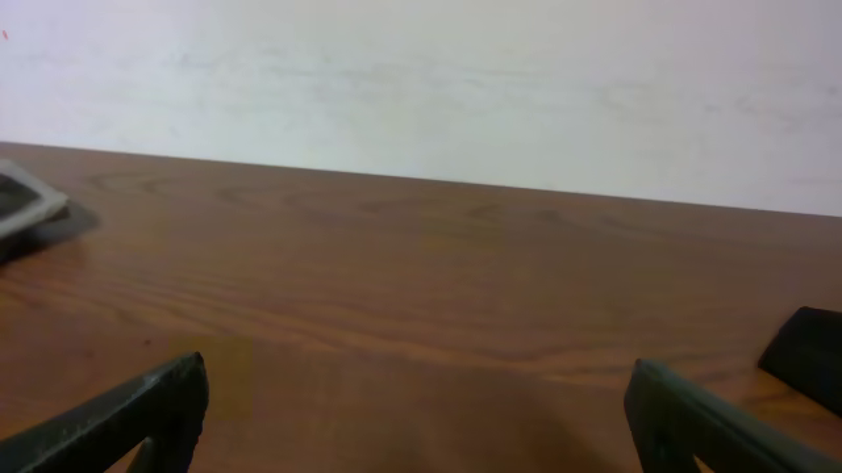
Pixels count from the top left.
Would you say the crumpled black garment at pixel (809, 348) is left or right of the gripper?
Right
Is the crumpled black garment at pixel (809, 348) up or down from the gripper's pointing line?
Down
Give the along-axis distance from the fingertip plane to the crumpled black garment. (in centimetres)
17.3 cm
